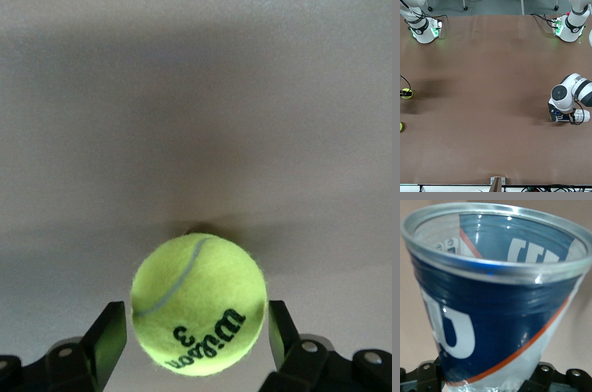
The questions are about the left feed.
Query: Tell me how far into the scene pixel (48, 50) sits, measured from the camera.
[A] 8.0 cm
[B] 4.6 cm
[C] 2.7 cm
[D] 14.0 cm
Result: [D]
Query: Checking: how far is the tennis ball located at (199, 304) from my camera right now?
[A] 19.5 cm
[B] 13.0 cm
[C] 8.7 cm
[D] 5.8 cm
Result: [B]
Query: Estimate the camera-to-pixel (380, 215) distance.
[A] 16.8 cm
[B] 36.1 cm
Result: [A]
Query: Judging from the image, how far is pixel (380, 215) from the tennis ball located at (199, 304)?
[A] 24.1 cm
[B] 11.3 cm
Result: [B]
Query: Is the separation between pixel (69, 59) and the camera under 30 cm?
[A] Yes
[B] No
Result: [A]
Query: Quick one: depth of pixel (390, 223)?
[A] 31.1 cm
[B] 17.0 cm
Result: [B]
